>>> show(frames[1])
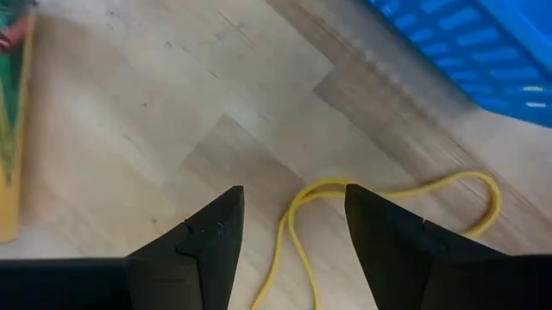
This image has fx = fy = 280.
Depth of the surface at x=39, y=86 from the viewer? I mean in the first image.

11.6 cm

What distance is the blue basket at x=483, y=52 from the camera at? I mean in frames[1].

7.6 cm

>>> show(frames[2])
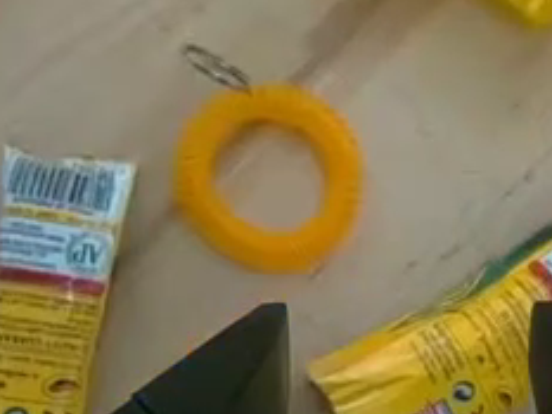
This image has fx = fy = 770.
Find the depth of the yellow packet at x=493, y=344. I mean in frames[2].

17.9 cm

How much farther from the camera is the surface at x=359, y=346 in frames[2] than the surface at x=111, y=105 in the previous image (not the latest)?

7.2 cm

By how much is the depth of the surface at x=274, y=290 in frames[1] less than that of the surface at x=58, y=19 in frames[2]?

9.8 cm

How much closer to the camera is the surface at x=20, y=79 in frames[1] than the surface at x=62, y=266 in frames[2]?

8.1 cm

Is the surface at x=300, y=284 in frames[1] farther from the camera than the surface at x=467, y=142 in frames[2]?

No

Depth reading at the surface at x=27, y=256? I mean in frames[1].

12.5 cm

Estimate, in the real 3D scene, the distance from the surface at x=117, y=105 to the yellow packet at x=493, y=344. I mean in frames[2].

12.0 cm

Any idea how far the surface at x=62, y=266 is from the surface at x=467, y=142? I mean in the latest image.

11.4 cm

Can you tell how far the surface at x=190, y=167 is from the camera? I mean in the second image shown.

20.7 cm

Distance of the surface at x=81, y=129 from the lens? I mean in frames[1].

11.8 cm

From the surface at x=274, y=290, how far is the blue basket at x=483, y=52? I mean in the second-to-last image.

11.9 cm

